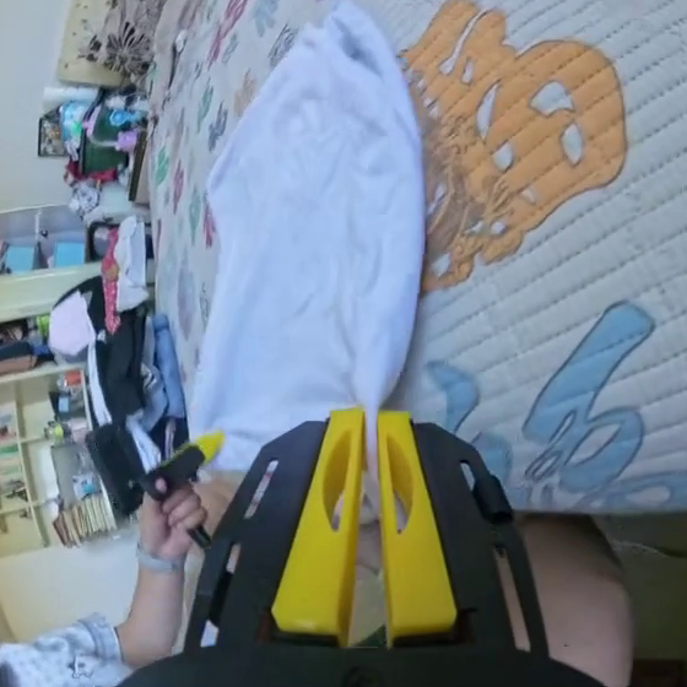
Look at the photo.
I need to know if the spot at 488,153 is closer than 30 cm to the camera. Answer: Yep.
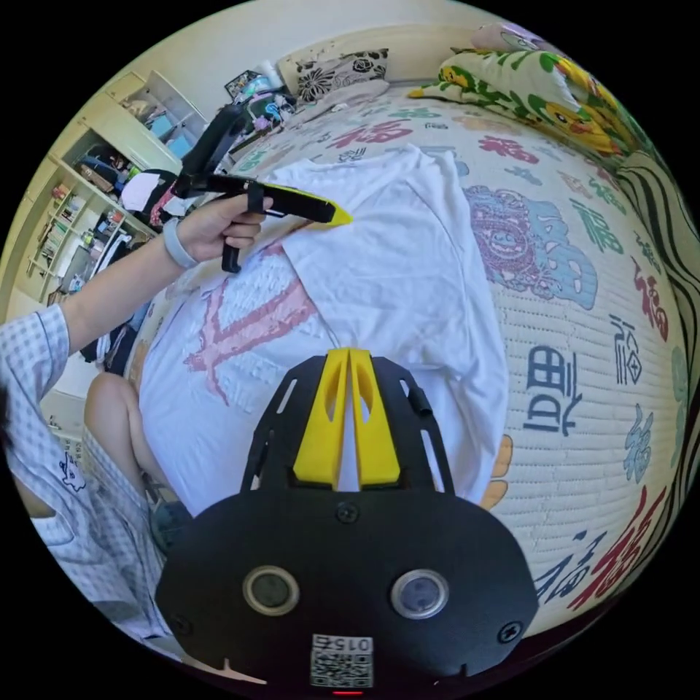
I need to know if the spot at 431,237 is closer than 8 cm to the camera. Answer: Nope.
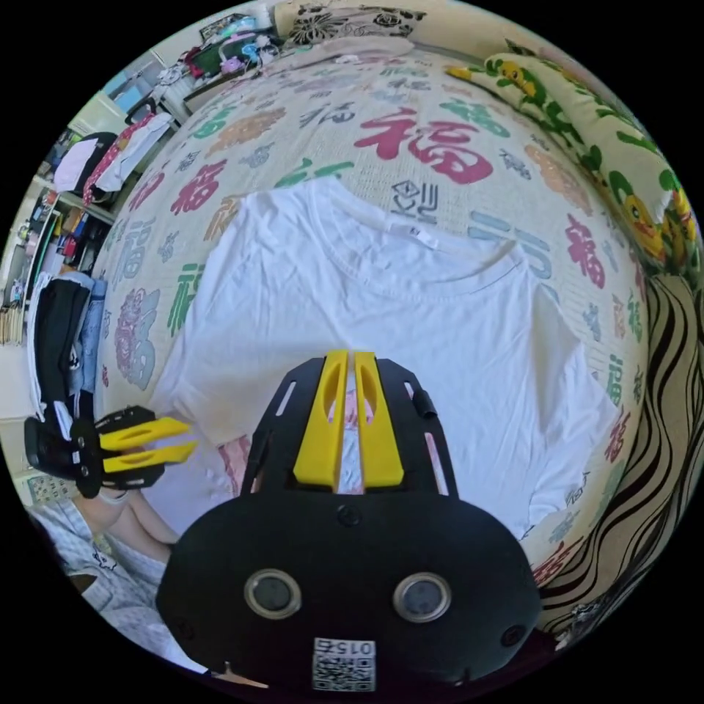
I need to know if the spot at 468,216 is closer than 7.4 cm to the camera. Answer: Nope.
